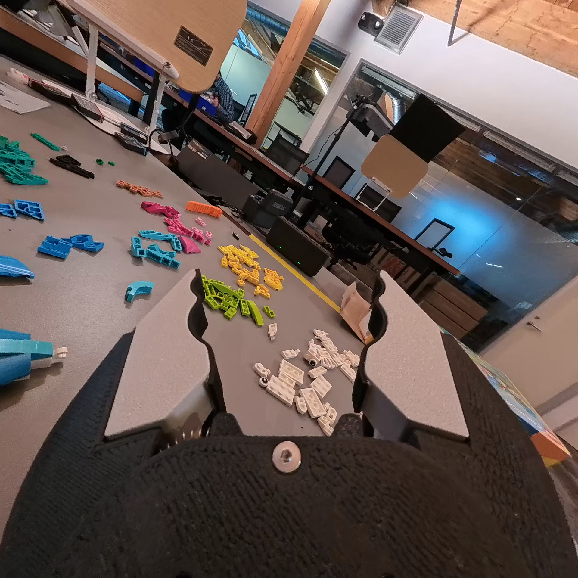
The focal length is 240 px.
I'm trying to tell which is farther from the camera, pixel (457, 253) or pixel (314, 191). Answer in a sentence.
Pixel (457, 253), it's more distant.
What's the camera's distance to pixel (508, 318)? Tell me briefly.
Around 10 ft.
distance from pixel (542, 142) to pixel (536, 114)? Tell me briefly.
roughly 1 ft
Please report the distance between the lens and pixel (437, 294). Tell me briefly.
Around 11 ft.
